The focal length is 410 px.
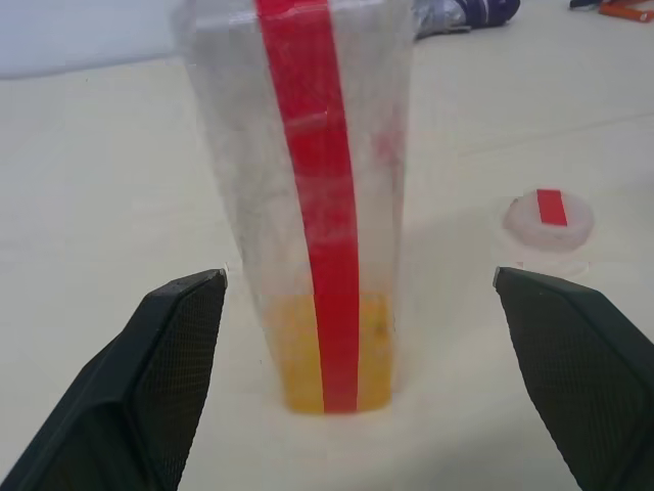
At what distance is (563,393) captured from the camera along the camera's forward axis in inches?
2.96

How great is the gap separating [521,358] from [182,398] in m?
0.073

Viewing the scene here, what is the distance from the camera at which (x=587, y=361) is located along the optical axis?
0.069 m

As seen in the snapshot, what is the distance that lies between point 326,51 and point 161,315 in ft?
0.186

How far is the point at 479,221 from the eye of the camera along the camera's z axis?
22.2cm

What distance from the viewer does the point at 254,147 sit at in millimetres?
86

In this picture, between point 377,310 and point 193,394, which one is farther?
point 377,310

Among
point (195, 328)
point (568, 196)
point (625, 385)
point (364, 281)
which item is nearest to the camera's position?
point (625, 385)

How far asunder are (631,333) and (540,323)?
1.9cm

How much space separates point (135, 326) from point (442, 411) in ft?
0.368

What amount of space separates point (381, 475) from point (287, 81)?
4.71 inches

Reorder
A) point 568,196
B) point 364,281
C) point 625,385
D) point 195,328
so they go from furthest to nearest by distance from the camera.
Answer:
point 568,196
point 364,281
point 195,328
point 625,385

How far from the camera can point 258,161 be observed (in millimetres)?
87

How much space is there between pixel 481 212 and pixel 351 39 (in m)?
0.174

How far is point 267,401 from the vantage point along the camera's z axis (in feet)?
0.480

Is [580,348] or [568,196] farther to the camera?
[568,196]

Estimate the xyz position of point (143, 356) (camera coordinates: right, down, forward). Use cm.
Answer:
(-2.9, 1.7, 6.3)

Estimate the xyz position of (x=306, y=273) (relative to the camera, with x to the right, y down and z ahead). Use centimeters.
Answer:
(-0.6, 0.7, 10.3)

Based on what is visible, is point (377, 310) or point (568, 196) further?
point (568, 196)

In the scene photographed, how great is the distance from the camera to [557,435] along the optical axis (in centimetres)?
7.7

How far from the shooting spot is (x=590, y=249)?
201 mm

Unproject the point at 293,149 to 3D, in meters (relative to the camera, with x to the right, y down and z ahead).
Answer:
(-0.007, -0.020, 0.085)

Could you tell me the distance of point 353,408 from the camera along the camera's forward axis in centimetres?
14.2
